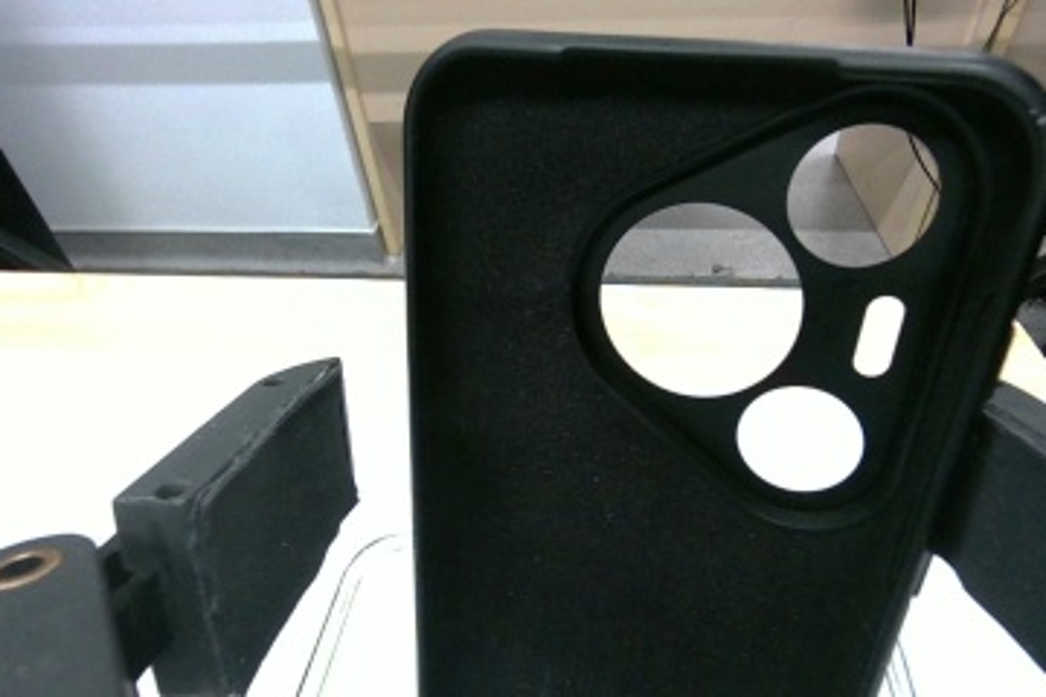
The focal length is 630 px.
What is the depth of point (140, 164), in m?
1.381
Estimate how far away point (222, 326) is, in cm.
32.4
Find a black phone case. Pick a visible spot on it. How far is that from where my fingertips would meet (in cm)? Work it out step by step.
Where the fingertips would meet: at (612, 385), depth ~ 11.2 cm
Black phone case: at (675, 408), depth ~ 7.8 cm
Ahead = object depth - fingertip depth = 7.8 - 11.2 = -3.4 cm
Right of the fingertips ~ 0.5 cm
Down from the fingertips ~ 0.1 cm
Straight-line distance = sqrt(ahead**2 + right**2 + down**2) = sqrt((-3.4)**2 + 0.5**2 + 0.1**2) = 3.4 cm
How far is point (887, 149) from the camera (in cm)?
145.3
